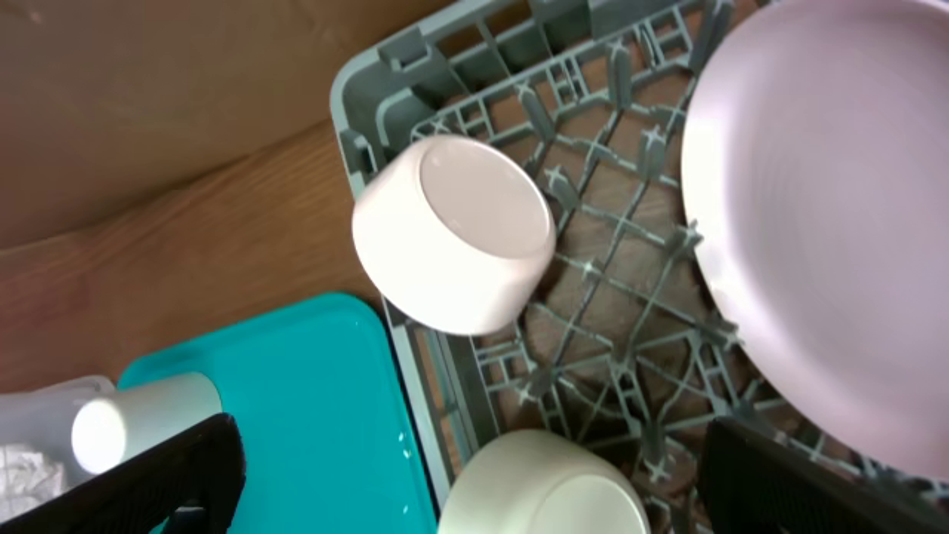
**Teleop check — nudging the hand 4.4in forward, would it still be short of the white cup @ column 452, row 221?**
yes

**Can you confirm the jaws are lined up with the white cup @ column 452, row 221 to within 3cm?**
yes

